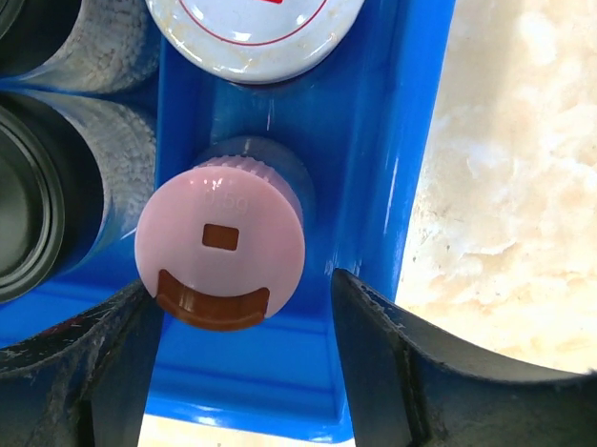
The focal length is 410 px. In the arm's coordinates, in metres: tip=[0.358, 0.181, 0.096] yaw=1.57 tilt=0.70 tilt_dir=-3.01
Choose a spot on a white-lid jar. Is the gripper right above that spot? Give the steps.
White-lid jar: at (255, 34)
Where the gripper would land: (248, 277)
Error right in the image ≈ 0.005 m
Error up in the image ≈ 0.075 m
Image right, in the arm's axes = (cos(yaw), sin(yaw)) = (cos(1.57), sin(1.57)) = (0.001, 1.000)
Image up, in the arm's axes = (-sin(yaw), cos(yaw)) = (-1.000, 0.001)
Move = error right · image right + error up · image up = 0.005 · (0.001, 1.000) + 0.075 · (-1.000, 0.001) = (-0.075, 0.005) m
Goal = tip + move = (0.358, 0.181) + (-0.075, 0.005) = (0.283, 0.186) m
Distance to move = √((-0.075)² + 0.005²) = 0.075 m
Lined up (within 0.02 m)? 0.075 ≥ 0.02, so no
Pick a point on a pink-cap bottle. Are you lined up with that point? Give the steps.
Pink-cap bottle: at (221, 222)
Where the gripper would land: (248, 277)
Error right in the image ≈ -0.002 m
Error up in the image ≈ 0.027 m
Image right, in the arm's axes = (cos(yaw), sin(yaw)) = (cos(1.57), sin(1.57)) = (0.001, 1.000)
Image up, in the arm's axes = (-sin(yaw), cos(yaw)) = (-1.000, 0.001)
Move = error right · image right + error up · image up = -0.002 · (0.001, 1.000) + 0.027 · (-1.000, 0.001) = (-0.027, -0.002) m
Goal = tip + move = (0.358, 0.181) + (-0.027, -0.002) = (0.331, 0.179) m
Distance to move = √((-0.027)² + (-0.002)²) = 0.027 m
Lined up (within 0.02 m)? 0.027 ≥ 0.02, so no
